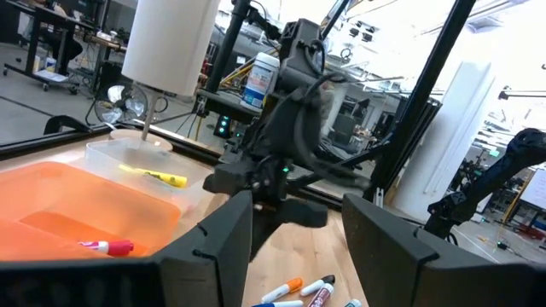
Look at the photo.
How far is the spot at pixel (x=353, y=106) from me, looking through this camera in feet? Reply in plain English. It's roughly 14.5 ft from the lens.
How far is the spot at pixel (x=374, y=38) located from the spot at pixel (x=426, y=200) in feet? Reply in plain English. 8.8 ft or so.
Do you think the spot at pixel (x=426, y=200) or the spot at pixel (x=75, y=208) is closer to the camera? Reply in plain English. The spot at pixel (x=75, y=208), it seems.
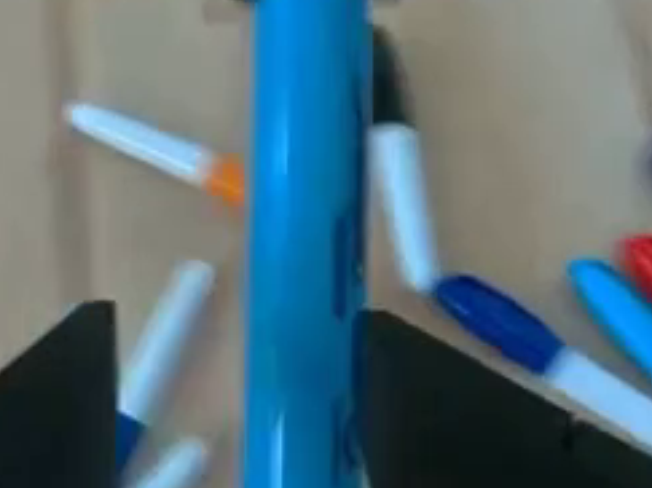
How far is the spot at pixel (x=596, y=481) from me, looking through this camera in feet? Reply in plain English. It's roughly 0.2 ft from the lens.
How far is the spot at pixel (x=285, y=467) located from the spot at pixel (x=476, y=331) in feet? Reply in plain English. 0.5 ft or so.
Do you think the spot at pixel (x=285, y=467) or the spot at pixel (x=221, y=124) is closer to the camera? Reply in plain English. The spot at pixel (x=285, y=467), it seems.
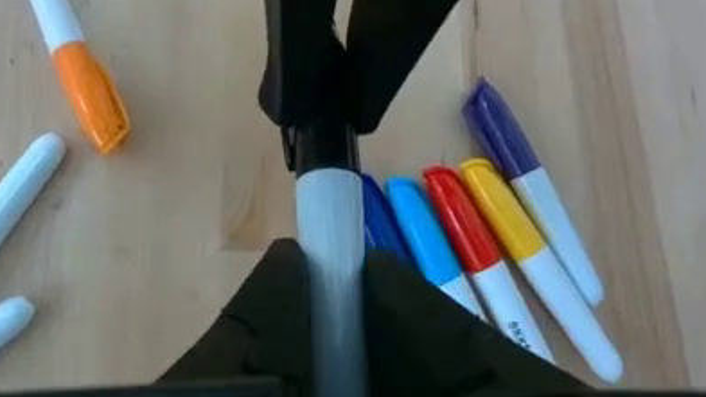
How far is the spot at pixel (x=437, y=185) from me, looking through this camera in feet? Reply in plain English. It's roughly 0.7 ft from the lens.
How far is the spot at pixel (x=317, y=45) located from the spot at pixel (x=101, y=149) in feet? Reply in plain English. 0.4 ft or so.
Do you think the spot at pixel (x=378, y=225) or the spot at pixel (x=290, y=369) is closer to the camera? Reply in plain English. The spot at pixel (x=290, y=369), it seems.
